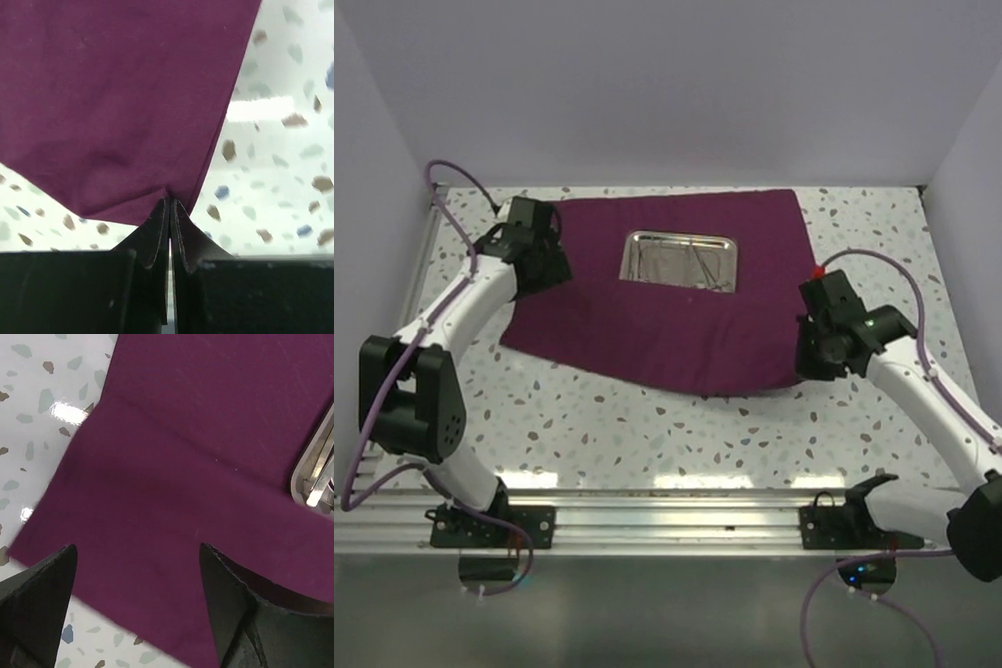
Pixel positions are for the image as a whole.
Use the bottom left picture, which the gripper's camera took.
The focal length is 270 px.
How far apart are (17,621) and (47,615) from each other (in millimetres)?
25

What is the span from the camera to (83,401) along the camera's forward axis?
9.36 inches

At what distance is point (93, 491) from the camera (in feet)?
0.825

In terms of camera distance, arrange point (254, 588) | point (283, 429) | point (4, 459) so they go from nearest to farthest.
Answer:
1. point (254, 588)
2. point (4, 459)
3. point (283, 429)

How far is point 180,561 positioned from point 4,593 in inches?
8.16

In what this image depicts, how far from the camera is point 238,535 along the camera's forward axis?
0.913 feet

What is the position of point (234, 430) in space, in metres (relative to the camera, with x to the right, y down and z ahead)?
(0.064, -0.067, 0.260)

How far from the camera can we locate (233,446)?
262mm

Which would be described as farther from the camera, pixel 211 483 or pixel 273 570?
pixel 273 570

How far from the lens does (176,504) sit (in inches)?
10.38

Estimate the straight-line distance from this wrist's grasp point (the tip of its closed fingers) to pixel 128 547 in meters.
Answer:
0.121

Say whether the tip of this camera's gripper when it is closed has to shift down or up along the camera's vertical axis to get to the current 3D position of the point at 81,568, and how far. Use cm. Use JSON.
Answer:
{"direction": "down", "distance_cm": 4.1}

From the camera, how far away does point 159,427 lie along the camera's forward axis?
0.250 metres

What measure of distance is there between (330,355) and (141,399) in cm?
18.2

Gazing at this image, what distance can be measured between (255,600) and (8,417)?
24.7 cm

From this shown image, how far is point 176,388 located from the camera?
24.6 centimetres

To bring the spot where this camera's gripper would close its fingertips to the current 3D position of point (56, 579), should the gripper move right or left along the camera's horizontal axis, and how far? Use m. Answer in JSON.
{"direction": "left", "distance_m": 0.031}

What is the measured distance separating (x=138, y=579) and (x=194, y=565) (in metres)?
0.059

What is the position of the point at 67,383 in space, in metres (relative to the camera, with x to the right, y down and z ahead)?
(-0.087, -0.104, 0.233)

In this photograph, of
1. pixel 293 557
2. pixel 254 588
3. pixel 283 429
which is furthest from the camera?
pixel 293 557

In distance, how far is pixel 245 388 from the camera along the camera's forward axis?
0.255 metres

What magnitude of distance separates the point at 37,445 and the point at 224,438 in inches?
6.83

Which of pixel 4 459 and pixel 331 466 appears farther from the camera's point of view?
pixel 331 466

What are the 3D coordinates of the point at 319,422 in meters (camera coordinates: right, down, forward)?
(0.149, -0.077, 0.270)

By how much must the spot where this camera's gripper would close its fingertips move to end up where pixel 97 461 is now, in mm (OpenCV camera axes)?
(-48, -62, 100)

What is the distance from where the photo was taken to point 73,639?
27.2 cm
